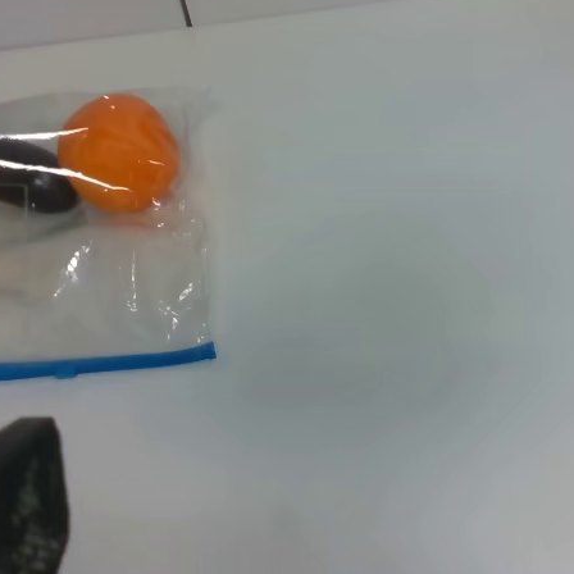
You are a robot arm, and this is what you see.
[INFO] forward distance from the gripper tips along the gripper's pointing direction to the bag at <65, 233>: 15.1in
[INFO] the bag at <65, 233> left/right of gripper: left
